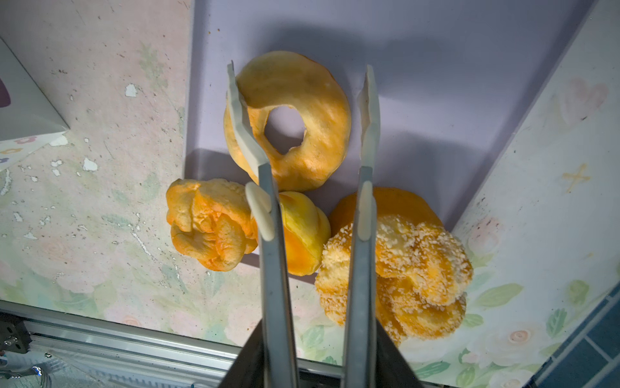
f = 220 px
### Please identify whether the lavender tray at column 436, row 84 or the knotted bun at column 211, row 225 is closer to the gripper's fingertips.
The knotted bun

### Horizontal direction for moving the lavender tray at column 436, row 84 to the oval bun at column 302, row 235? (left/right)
Left

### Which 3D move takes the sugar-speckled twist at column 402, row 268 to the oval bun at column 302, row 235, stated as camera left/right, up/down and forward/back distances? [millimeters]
Left: 70 mm, up: 19 mm, forward: 17 mm

